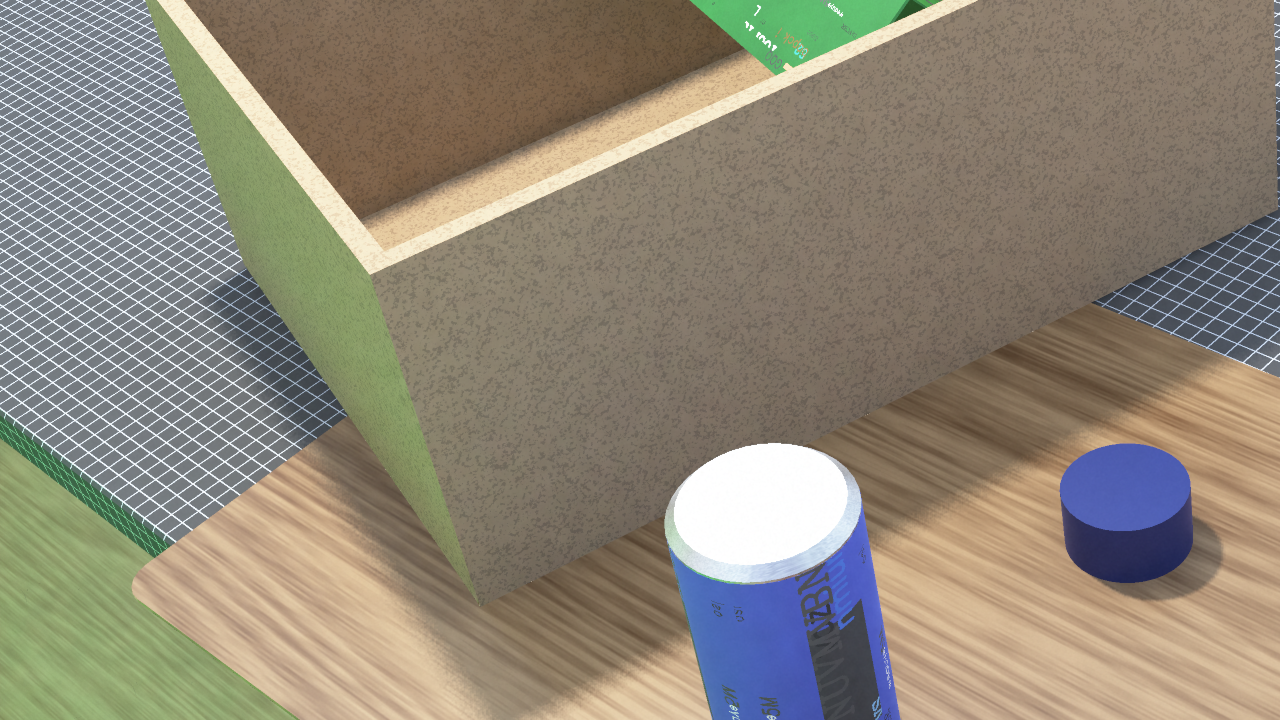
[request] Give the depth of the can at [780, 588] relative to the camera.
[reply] 0.726 m.
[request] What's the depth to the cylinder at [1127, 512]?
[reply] Maybe 0.845 m.
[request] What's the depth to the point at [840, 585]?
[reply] Its depth is about 0.737 m.
